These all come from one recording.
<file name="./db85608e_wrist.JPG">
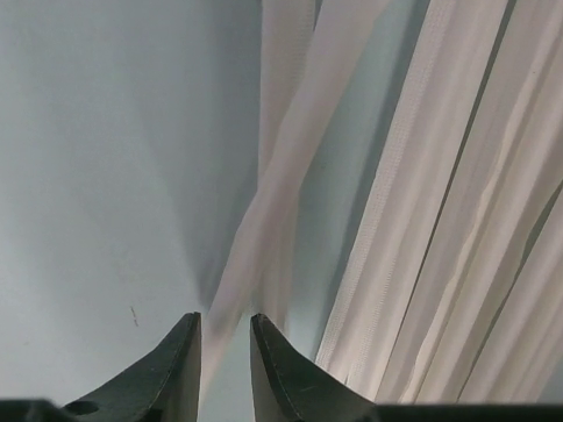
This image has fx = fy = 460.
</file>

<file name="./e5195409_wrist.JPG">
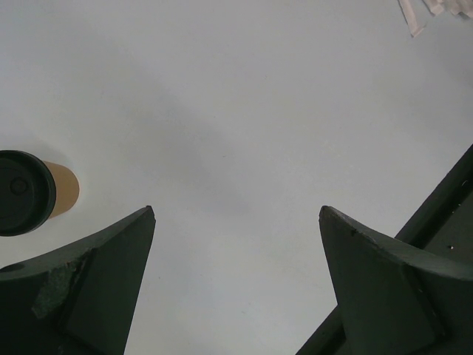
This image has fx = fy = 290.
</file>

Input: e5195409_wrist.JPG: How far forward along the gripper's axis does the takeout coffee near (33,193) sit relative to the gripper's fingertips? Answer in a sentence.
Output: For the fingertips to be even with the takeout coffee near (33,193), the arm must advance 90 mm.
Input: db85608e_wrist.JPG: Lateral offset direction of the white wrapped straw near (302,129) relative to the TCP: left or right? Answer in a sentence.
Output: Measured against the claw, the white wrapped straw near (302,129) lies right.
